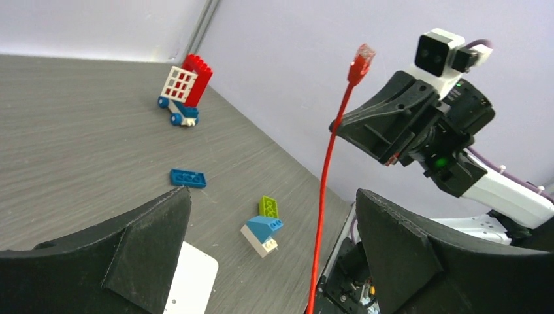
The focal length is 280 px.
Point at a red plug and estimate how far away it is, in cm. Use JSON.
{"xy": [360, 65], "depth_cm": 21.7}
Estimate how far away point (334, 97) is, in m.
0.801
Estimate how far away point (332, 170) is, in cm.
85.1
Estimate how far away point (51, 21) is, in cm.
56.4
